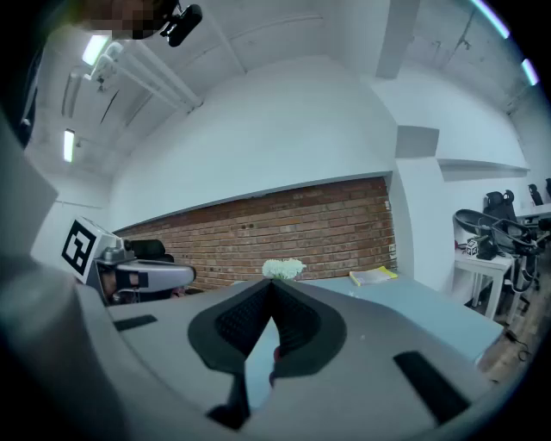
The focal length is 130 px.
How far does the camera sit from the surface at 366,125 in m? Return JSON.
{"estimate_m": 0.71}
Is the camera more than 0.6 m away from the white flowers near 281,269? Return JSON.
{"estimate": false}
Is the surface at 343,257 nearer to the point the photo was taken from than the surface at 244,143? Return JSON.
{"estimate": true}
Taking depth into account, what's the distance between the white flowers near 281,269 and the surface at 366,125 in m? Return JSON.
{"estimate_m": 1.10}
